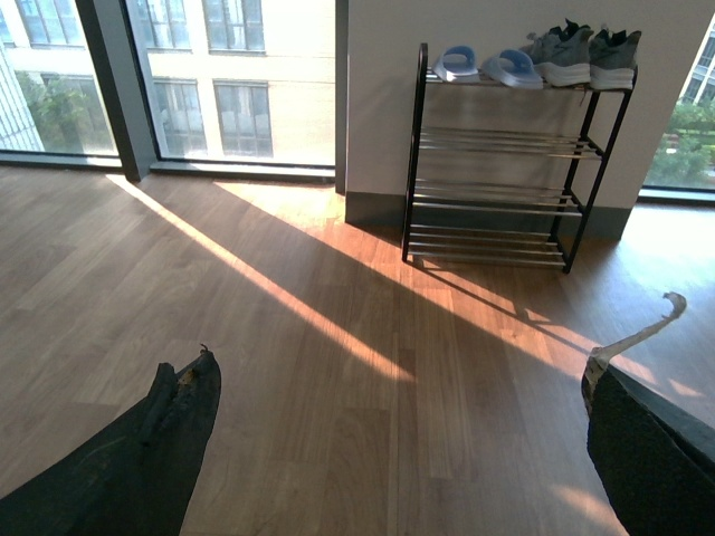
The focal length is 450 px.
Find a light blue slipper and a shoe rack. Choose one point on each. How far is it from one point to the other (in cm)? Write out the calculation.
Light blue slipper: at (509, 67), depth ≈ 101.7 cm
Shoe rack: at (537, 250), depth ≈ 129.7 cm
Gap in the image plane ≈ 44.3 cm
Depth gap = 129.7 − 101.7 = 28.0 cm
Straight-line distance = √(gap in the image plane² + depth gap²) = √(44.3² + 28.0²) = 52.4 cm
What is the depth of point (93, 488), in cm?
6.2
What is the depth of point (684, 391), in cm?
86.1
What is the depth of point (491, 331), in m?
0.991
